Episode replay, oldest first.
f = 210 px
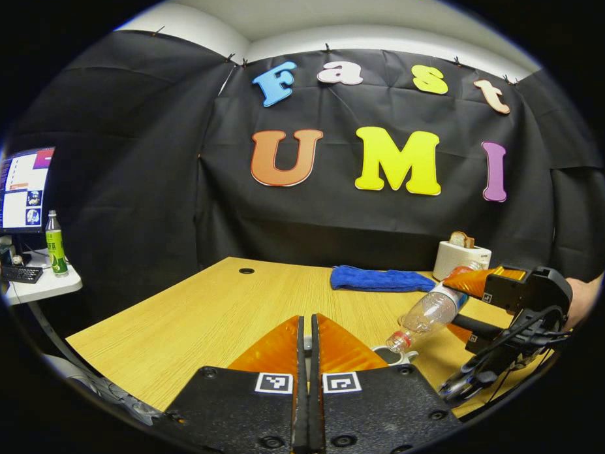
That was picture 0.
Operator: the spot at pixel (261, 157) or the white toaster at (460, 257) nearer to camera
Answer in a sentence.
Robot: Of the white toaster at (460, 257) and the spot at pixel (261, 157), the one nearer the lens is the white toaster at (460, 257).
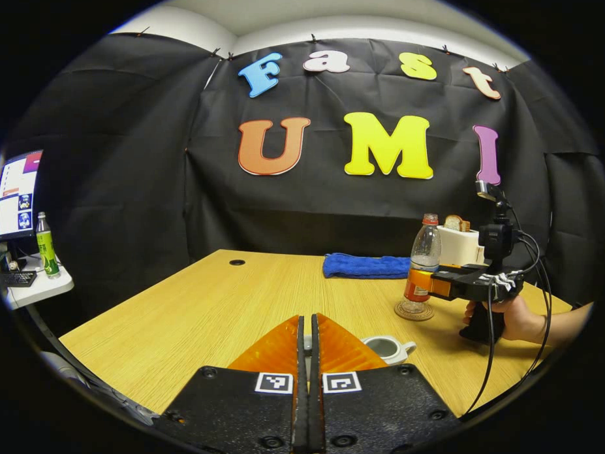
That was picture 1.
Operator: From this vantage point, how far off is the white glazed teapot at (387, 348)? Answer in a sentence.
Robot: The white glazed teapot at (387, 348) sits 193mm from the camera.
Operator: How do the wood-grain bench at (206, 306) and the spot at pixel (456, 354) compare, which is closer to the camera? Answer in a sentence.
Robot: Of the wood-grain bench at (206, 306) and the spot at pixel (456, 354), the one in front from the camera's view is the spot at pixel (456, 354).
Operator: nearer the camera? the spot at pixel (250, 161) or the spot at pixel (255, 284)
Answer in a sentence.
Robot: Between the spot at pixel (250, 161) and the spot at pixel (255, 284), the one that comes first in depth is the spot at pixel (255, 284).
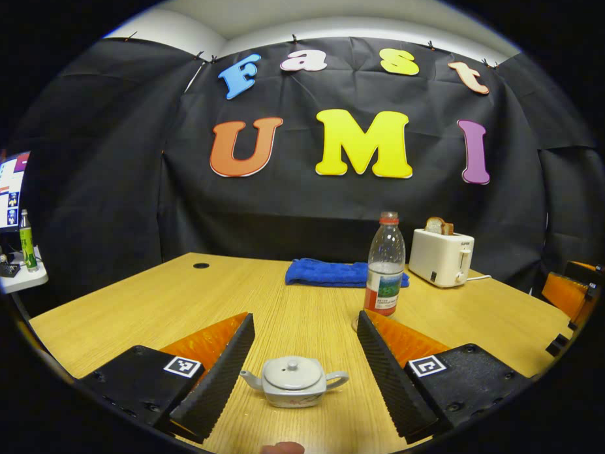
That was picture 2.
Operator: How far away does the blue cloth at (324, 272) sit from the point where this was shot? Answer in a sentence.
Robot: By my estimate, the blue cloth at (324, 272) is 537mm from the camera.
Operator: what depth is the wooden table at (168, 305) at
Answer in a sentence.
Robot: The z-distance from the camera to the wooden table at (168, 305) is 331mm.
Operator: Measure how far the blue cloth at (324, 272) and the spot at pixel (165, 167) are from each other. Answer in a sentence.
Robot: distance from the blue cloth at (324, 272) to the spot at pixel (165, 167) is roughly 842mm
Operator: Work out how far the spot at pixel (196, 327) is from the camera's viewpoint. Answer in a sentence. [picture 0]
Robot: The scene depth at the spot at pixel (196, 327) is 312mm.
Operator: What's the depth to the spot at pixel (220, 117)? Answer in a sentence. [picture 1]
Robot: By my estimate, the spot at pixel (220, 117) is 789mm from the camera.
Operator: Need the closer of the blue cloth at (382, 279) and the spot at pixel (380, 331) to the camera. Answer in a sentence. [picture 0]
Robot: Checking the blue cloth at (382, 279) against the spot at pixel (380, 331), the one with less depth is the spot at pixel (380, 331).
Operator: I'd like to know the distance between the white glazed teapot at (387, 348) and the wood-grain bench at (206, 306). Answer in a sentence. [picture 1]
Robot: In the real scene, the white glazed teapot at (387, 348) and the wood-grain bench at (206, 306) are separated by 343mm, point to point.
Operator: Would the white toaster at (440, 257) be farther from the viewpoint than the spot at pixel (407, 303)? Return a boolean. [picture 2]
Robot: true
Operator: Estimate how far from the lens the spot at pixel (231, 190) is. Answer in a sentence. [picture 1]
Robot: Relative to the camera, the spot at pixel (231, 190) sits at a depth of 800mm.
